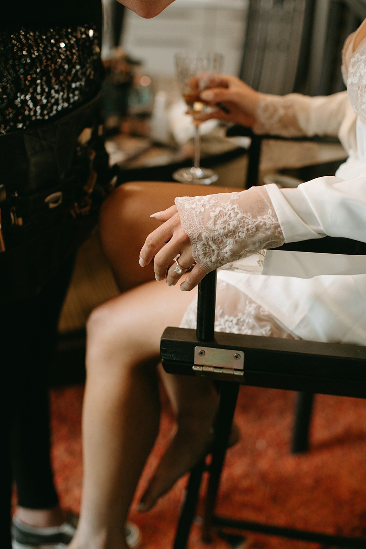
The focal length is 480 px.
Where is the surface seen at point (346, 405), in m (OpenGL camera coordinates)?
(0.48, -0.38, -1.40)

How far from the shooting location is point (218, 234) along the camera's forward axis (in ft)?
1.64

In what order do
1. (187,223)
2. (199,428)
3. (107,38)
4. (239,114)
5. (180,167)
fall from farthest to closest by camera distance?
1. (107,38)
2. (180,167)
3. (239,114)
4. (199,428)
5. (187,223)

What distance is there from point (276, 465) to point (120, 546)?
1.82ft

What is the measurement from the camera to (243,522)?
93 centimetres

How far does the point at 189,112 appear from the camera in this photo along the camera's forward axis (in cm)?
105

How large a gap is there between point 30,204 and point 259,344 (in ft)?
1.23

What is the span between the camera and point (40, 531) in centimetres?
97

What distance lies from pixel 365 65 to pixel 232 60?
10.6ft

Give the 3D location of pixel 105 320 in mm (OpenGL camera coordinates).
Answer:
(-114, -68, -712)

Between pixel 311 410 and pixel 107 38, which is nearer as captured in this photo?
pixel 311 410

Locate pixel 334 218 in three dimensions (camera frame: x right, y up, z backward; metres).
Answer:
(0.16, 0.06, -0.50)

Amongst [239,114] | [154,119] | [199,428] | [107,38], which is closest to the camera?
[199,428]

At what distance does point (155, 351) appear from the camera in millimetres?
678

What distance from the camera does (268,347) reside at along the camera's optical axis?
0.53m

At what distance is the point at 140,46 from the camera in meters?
3.57

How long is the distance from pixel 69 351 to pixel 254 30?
5.58 feet

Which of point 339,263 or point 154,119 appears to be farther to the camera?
point 154,119

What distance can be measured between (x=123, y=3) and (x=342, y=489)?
3.53 feet

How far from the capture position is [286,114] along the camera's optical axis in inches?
39.4

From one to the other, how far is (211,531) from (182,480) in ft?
0.57

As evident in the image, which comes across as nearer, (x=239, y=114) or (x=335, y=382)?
(x=335, y=382)

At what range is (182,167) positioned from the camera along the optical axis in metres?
1.38
